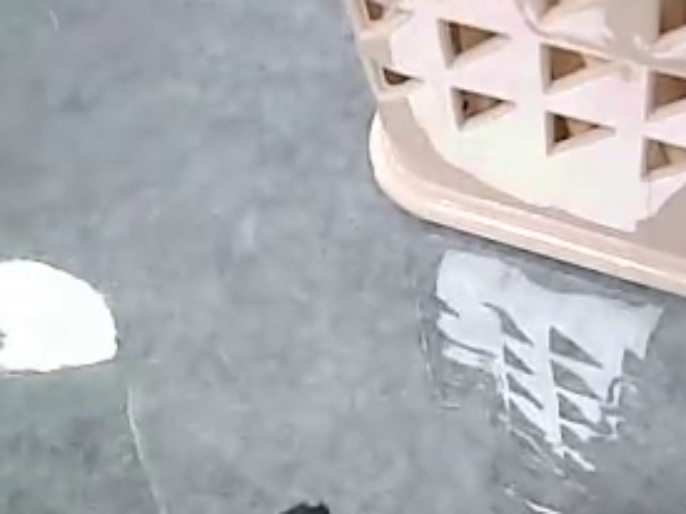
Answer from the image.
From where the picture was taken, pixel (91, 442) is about 20.3 centimetres away.
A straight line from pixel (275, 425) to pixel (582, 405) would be 5.4 centimetres long.
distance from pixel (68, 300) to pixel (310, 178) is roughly 5.2 centimetres
